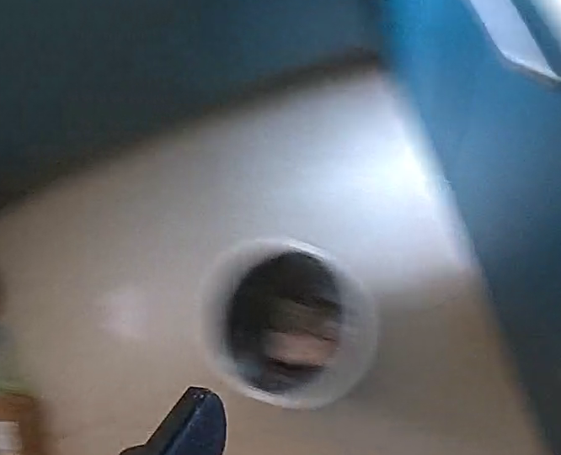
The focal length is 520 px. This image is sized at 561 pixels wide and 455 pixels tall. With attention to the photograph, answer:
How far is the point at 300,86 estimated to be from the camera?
3.843 feet

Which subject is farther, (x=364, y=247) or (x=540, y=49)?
(x=364, y=247)

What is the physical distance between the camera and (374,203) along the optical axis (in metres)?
1.057

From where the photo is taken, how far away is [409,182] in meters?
1.056

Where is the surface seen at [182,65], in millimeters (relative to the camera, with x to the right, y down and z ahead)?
(-208, -318, 985)

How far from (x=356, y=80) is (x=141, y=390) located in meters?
0.834

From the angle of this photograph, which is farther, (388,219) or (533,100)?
(388,219)

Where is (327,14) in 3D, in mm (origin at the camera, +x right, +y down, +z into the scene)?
(74, -419, 957)

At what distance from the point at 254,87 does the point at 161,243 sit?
39.8 cm

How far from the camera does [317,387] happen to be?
714 mm

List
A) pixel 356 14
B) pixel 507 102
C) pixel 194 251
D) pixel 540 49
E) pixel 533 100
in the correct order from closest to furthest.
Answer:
1. pixel 540 49
2. pixel 533 100
3. pixel 507 102
4. pixel 356 14
5. pixel 194 251

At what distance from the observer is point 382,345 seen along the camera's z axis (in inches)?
38.18

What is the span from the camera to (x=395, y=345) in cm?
96.5

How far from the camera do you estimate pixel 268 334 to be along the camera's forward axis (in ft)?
2.866

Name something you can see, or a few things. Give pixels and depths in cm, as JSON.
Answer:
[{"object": "pale floor", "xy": [148, 195], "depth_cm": 115.9}, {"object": "white trash bin", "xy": [289, 325], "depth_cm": 87.7}]

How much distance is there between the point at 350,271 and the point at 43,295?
0.732m

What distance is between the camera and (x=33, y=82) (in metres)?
0.876

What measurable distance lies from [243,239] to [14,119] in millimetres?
557
